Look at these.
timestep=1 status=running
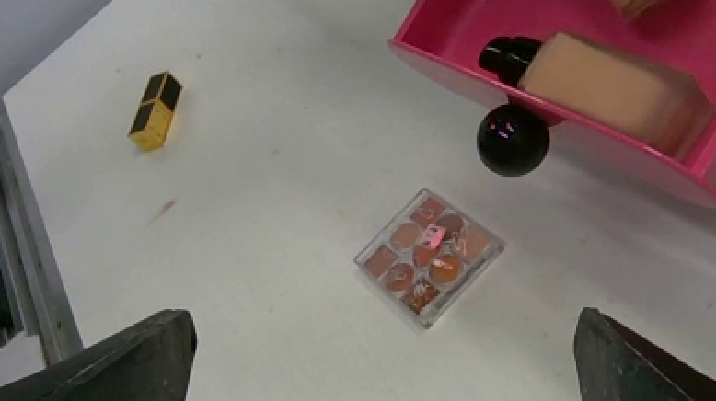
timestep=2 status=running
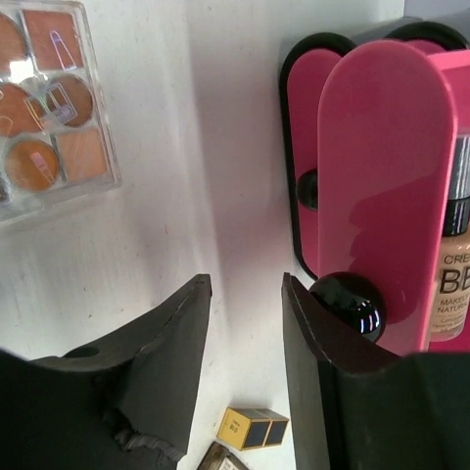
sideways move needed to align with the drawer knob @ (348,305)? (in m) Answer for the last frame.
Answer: right 0.037 m
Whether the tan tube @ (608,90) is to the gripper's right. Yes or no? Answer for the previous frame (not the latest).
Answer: yes
